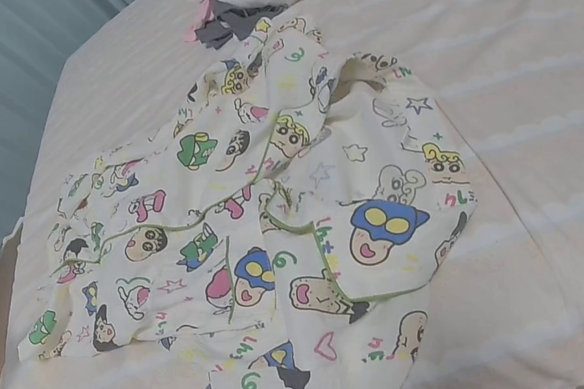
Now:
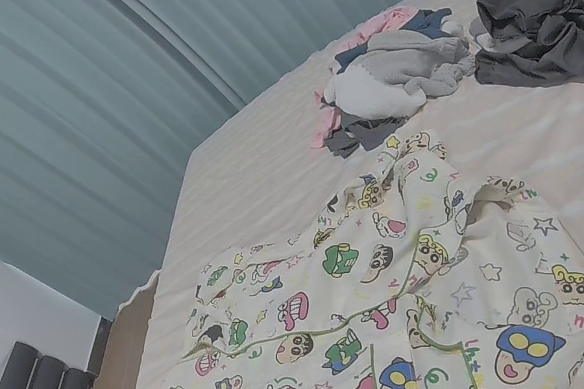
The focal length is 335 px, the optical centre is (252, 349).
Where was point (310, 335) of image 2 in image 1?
[164, 230]
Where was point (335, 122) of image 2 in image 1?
[210, 12]
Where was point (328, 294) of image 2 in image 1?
[185, 188]
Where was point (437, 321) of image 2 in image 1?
[290, 203]
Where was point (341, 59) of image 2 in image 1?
out of view
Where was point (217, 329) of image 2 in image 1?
[79, 242]
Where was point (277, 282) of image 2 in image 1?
[133, 180]
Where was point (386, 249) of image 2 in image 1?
[243, 134]
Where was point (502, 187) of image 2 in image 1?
[371, 62]
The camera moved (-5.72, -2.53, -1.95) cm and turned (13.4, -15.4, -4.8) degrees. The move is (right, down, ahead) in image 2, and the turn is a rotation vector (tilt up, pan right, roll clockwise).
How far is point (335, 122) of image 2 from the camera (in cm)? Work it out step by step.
Match in image 1: (210, 12)
Lens distortion: too large to triangulate
Depth by eye: about 56.6 cm
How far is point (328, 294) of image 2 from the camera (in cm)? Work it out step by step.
Match in image 1: (185, 188)
Lens distortion: too large to triangulate
Depth by eye: about 39.6 cm
